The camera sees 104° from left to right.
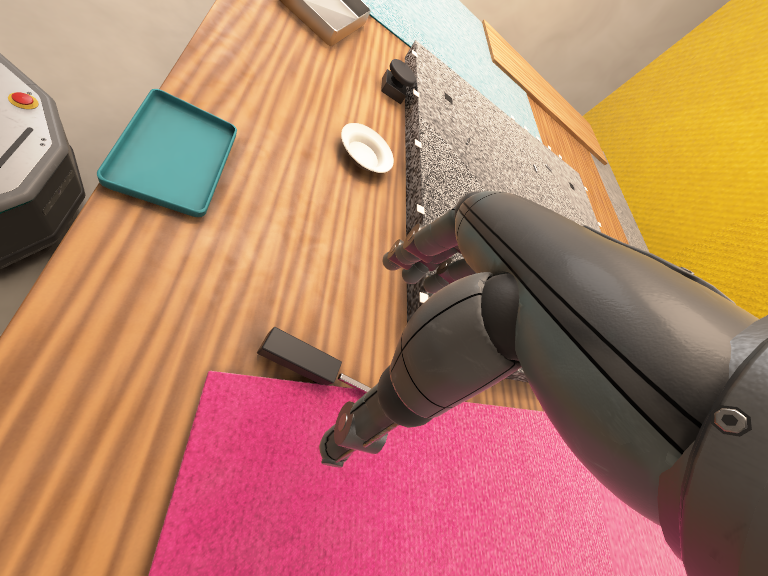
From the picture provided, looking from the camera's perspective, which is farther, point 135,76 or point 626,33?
point 626,33

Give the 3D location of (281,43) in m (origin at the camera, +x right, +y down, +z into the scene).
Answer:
(-0.194, -0.462, 0.563)

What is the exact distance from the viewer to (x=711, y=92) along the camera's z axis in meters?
1.65

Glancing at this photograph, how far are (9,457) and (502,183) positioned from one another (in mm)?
862

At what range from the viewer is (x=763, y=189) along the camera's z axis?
4.545 ft

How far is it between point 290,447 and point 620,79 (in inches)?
155.07

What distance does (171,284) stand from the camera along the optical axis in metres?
0.32

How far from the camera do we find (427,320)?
0.315 feet

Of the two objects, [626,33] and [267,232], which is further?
[626,33]

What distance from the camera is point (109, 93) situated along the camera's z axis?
1.07m

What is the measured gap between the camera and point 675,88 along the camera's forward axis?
1808mm

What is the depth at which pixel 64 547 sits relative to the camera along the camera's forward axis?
0.22 meters

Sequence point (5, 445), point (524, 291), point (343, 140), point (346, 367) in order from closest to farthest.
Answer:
point (524, 291)
point (5, 445)
point (346, 367)
point (343, 140)

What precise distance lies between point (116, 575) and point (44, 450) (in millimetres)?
109

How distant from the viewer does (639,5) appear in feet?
7.51

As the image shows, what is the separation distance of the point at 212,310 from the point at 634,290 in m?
0.36

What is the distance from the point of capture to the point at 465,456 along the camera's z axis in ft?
1.39

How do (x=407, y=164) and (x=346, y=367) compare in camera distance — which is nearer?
(x=346, y=367)

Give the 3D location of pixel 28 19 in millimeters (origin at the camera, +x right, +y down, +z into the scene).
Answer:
(-1215, -918, 1019)

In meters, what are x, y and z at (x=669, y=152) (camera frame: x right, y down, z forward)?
(1.671, -0.793, 1.745)

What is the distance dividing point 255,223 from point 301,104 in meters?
0.28

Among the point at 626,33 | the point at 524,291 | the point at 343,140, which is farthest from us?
the point at 626,33

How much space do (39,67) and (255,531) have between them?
1.56m
